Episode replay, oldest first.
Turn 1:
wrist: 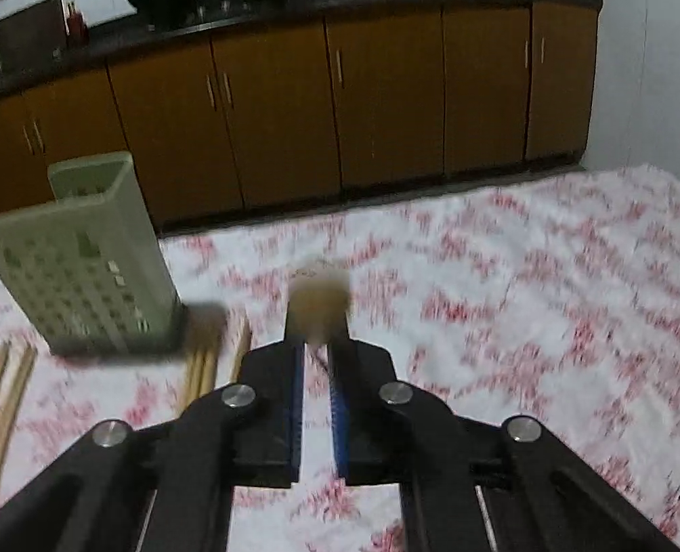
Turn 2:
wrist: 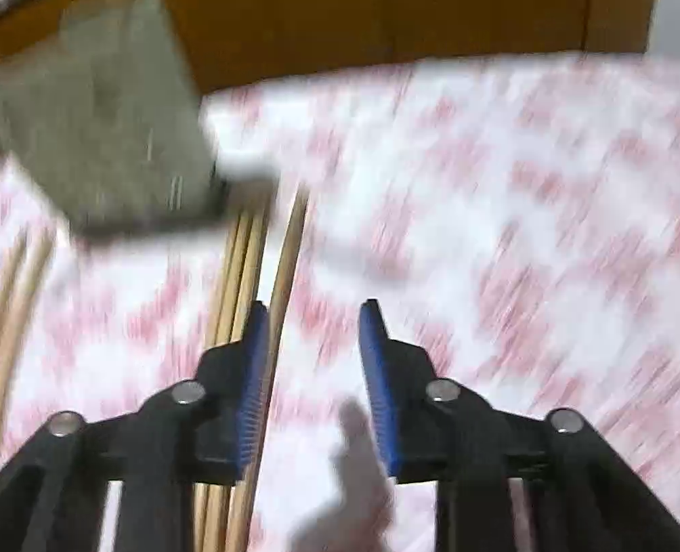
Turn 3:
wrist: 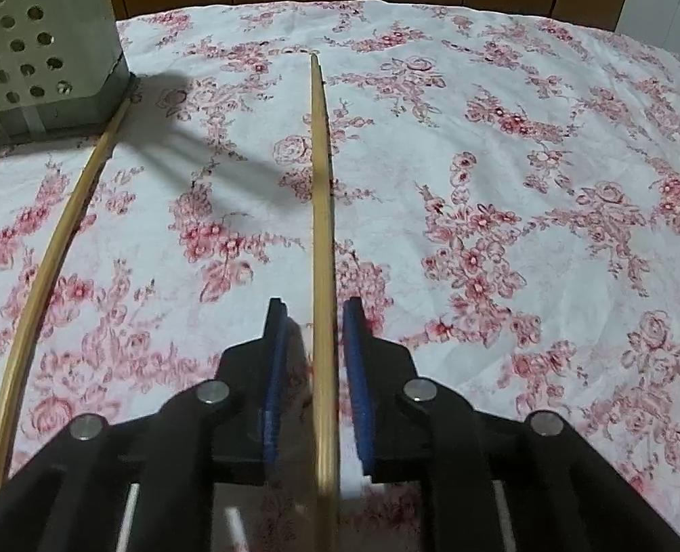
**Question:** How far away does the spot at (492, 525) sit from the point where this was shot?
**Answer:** 5.2 cm

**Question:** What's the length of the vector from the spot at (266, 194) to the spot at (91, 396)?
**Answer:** 10.1 cm

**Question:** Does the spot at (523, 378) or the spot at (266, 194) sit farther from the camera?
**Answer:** the spot at (266, 194)

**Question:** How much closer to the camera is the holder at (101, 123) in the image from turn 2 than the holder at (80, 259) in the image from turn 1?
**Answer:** 4.7 cm

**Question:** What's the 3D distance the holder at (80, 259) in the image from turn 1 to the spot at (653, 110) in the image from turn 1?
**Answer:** 169.6 cm

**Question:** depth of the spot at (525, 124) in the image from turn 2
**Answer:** 27.4 cm

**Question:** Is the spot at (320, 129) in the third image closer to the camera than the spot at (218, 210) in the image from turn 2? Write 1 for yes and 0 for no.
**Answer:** 1

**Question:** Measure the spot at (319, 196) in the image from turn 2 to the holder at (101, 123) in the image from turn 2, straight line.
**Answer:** 13.7 cm

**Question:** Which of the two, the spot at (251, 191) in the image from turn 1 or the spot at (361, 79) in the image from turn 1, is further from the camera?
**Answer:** the spot at (251, 191) in the image from turn 1

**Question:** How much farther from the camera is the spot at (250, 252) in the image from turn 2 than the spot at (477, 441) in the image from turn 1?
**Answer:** 15.7 cm

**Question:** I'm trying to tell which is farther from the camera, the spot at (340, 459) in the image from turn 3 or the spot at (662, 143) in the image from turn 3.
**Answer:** the spot at (662, 143) in the image from turn 3

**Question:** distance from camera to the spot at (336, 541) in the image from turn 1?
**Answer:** 18.9 cm

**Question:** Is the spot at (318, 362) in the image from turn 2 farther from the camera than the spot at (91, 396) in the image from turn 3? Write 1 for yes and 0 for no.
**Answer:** 1

